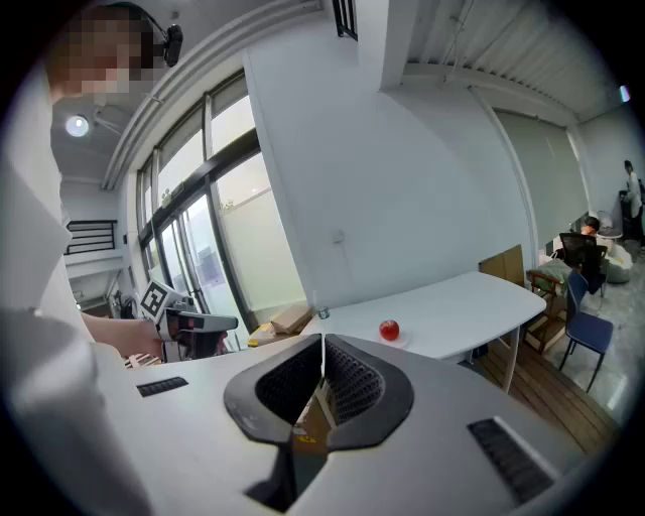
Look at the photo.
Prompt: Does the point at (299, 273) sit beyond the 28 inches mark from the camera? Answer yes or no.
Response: yes

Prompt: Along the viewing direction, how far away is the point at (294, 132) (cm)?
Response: 102.4

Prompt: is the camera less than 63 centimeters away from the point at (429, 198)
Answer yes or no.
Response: no

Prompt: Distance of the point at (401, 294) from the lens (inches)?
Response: 35.3

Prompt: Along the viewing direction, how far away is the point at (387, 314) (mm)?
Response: 730

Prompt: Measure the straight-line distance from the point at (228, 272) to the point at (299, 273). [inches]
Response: 38.6

